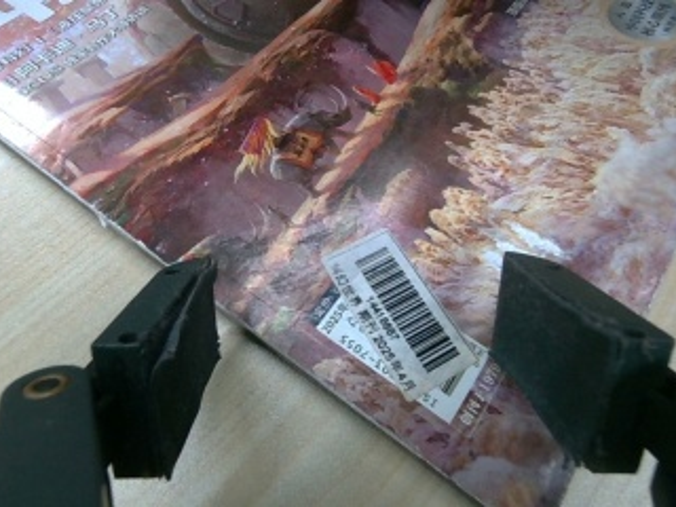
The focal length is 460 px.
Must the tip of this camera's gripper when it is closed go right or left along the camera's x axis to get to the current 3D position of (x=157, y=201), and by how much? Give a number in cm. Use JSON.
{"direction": "left", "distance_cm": 5.7}

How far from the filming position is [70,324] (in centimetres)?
11.4

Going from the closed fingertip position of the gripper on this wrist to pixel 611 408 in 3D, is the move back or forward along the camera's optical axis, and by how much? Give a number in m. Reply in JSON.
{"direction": "back", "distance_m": 0.049}

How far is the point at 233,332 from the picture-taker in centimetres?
11.3

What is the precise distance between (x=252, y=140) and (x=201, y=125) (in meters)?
0.02

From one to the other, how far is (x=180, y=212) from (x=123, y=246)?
18 millimetres

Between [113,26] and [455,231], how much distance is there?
0.14m

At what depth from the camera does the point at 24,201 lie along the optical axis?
130 mm

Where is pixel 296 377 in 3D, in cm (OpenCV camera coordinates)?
(-1.0, 2.9, 10.9)

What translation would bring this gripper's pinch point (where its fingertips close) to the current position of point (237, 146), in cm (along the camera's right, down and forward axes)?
(-3.5, -3.9, 2.1)

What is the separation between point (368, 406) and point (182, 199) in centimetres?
7.5

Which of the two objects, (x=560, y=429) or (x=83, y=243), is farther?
(x=83, y=243)

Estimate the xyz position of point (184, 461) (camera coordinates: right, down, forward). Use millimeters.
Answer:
(-34, 46, 100)

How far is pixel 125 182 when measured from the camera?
13.1 centimetres

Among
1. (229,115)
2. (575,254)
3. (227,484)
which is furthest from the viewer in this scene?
(229,115)

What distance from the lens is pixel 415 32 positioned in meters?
0.16

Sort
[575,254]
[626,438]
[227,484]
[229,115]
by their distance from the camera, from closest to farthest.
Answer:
[626,438] → [227,484] → [575,254] → [229,115]

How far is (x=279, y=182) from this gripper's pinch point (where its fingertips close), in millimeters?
40

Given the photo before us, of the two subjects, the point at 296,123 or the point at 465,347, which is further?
the point at 296,123

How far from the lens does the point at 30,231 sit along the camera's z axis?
0.13m

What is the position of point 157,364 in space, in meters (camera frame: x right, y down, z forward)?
(-0.026, 0.016, 0.065)

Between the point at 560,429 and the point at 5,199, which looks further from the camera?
the point at 5,199

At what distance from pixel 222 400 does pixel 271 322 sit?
0.070 ft

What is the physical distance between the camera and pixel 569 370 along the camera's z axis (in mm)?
72

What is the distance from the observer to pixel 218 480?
0.10 metres

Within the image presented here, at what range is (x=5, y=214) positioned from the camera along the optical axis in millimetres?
128

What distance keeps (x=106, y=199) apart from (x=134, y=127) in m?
0.03
